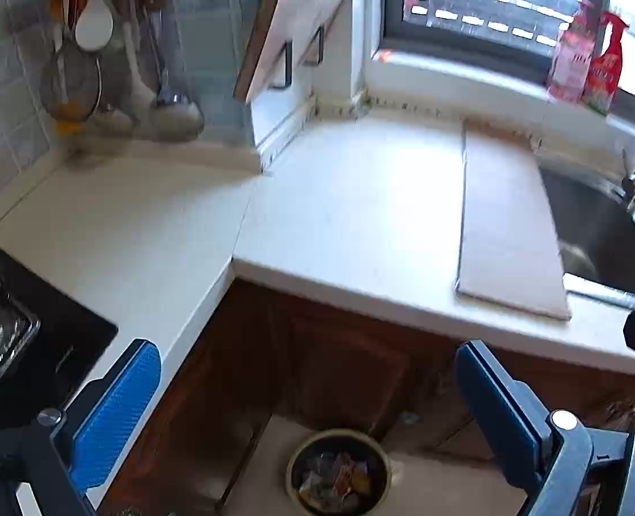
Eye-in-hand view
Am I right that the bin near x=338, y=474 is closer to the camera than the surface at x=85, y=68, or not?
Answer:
no
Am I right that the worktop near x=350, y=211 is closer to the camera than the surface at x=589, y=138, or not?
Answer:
yes
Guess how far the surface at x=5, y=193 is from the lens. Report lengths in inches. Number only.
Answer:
19.7
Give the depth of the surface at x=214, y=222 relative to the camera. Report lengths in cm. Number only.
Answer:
50.2
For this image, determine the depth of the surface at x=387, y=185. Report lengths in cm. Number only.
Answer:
54.7
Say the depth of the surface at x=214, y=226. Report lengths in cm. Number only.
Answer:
49.5
